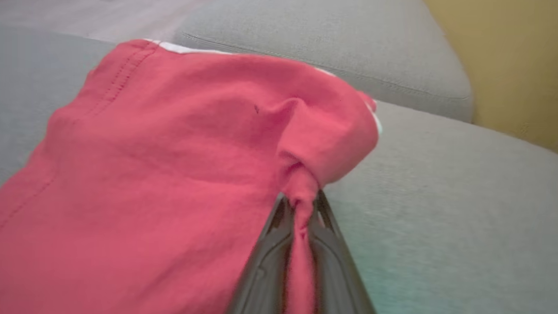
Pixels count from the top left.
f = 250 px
Operator: Is the spot at pixel [76, 8] nearer to the camera than the spot at pixel [492, 162], or the other way round?
Robot: The spot at pixel [492, 162]
Operator: How far apart, point to point, are the spot at pixel [492, 162] and the spot at pixel [417, 139]? Roughly is fine.
Robot: 8 cm
Operator: Camera distance of the spot at pixel [477, 14]? Roughly is fine.
Robot: 54 cm
Operator: If you stretched a string from the spot at pixel [383, 75] straight to the spot at pixel [76, 8], how long would it be? Roughly is fine.
Robot: 158 cm
